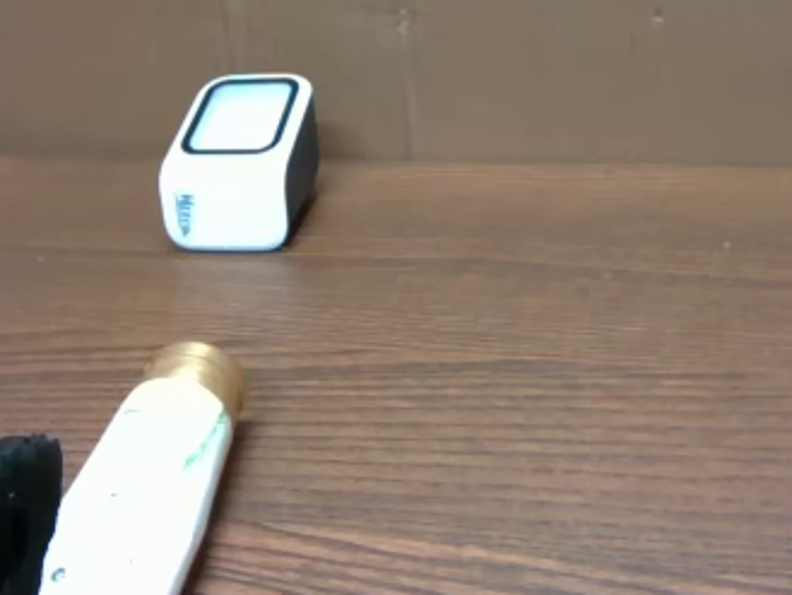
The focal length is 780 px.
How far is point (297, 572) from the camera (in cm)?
30.2
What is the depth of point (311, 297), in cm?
48.3
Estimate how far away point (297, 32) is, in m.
0.65
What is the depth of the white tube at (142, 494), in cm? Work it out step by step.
Physical size: about 5.5 cm
Edge pixels: (79, 475), (208, 514)
Apparent size = sqrt((208 - 79)^2 + (514 - 475)^2) = 135 px
Depth = focal length * physical size / apparent size = 780 * 5.5 / 135 = 31.8 cm
